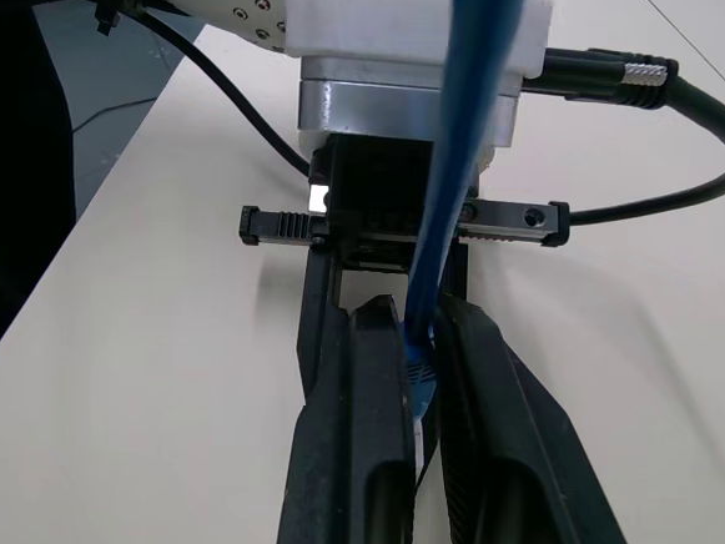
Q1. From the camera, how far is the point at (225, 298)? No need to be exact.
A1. Roughly 20 centimeters.

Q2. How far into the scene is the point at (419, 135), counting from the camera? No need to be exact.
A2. Roughly 10 centimeters.

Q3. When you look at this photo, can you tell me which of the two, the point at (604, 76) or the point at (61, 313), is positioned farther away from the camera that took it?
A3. The point at (61, 313).

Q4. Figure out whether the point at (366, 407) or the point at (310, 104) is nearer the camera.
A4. The point at (366, 407).

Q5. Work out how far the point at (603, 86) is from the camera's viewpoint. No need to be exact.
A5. Roughly 10 centimeters.

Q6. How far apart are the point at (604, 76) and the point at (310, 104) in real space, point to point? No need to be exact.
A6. Roughly 6 centimeters.

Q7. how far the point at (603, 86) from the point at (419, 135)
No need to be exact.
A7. Roughly 4 centimeters.

